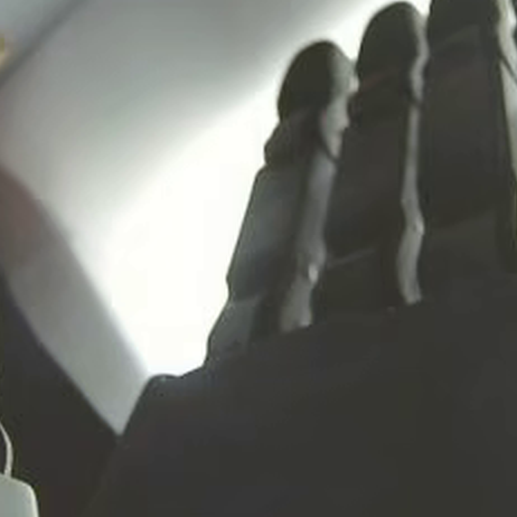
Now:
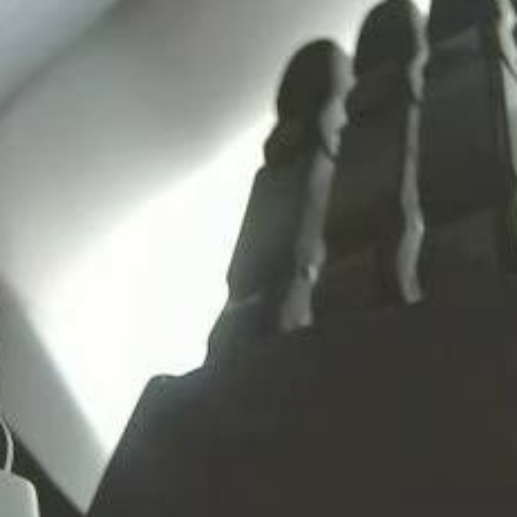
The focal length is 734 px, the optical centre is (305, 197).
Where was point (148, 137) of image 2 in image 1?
[194, 62]
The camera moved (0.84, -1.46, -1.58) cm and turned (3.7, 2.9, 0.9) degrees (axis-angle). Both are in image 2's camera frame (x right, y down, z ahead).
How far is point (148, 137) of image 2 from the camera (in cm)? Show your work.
In image 1: (194, 62)
Lens distortion: small
With the camera's turn undone = (194, 62) rotated by (-3.7, -2.9, -0.9) degrees = (155, 112)
Disparity in y = 112 - 137 = -25 px
Pixels from centre = 112 - 197 = -85 px
Depth = (focal length * move down - pixels from centre * move ahead) / disparity = (734 * (-1.46) - (-85) * (-1.58)) / (-25) = (-1071.64 - 134.3) / (-25) = -1205.94 / (-25) = 48.2 cm
